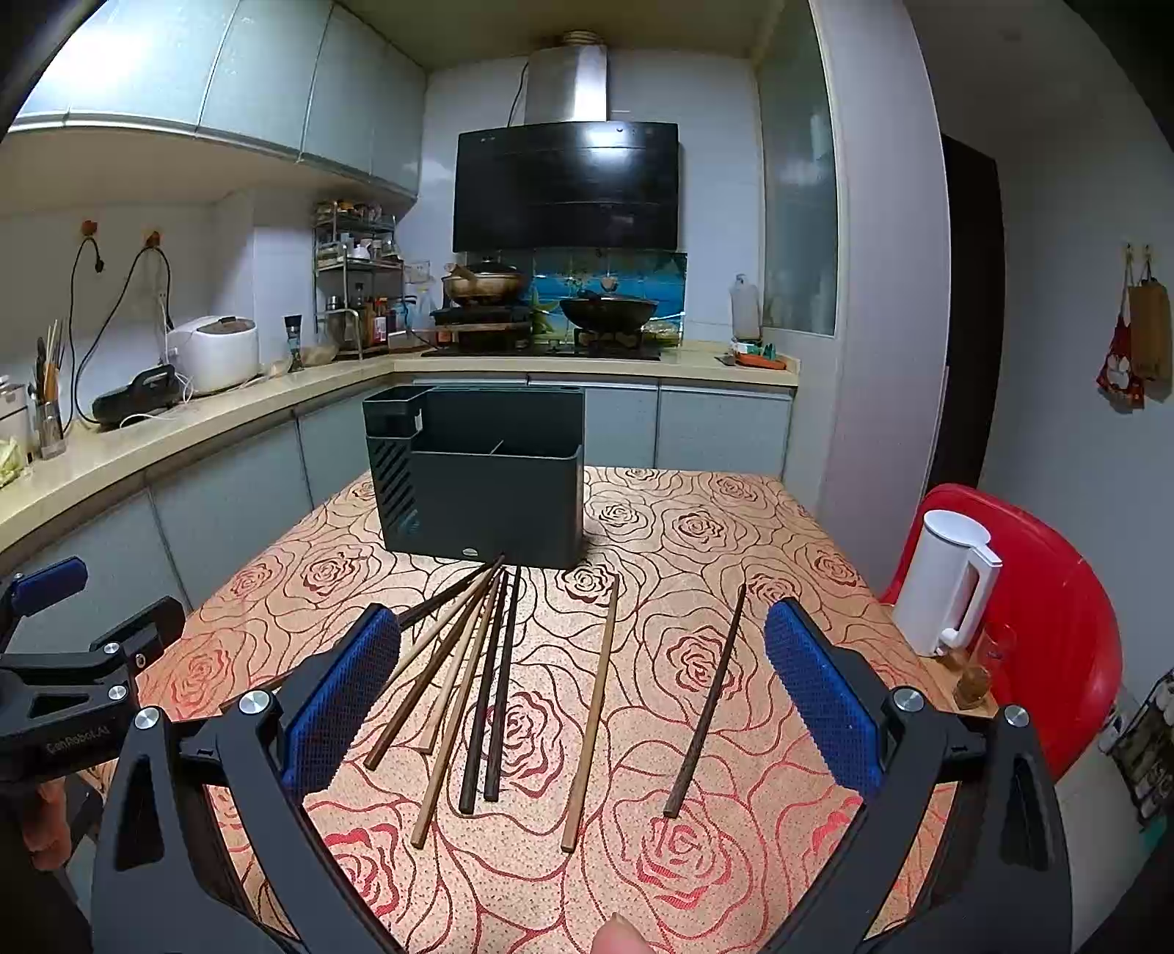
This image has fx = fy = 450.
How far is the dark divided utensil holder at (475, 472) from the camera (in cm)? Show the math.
True size ≈ 16.9 cm
Edge pixels: (472, 558), (473, 386)
Size in pixels = √((473 − 472)² + (558 − 386)²) = 172 px
Distance from the camera = focal length × true size ÷ size in pixels = 450 × 16.9 ÷ 172 = 44.2 cm
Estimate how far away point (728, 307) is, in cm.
159.8
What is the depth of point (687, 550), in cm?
46.8
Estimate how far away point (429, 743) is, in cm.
23.3
